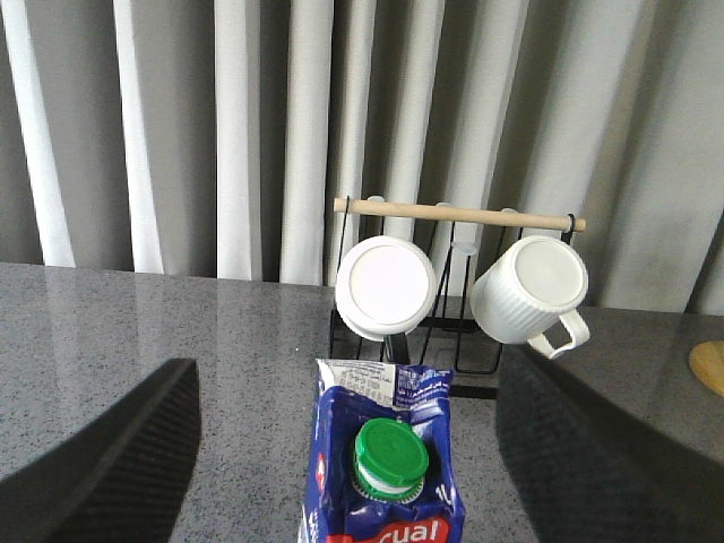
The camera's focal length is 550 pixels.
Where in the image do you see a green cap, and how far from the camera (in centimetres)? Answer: x=390, y=456, 22.0 cm
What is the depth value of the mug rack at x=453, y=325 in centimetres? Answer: Roughly 66.2 cm.
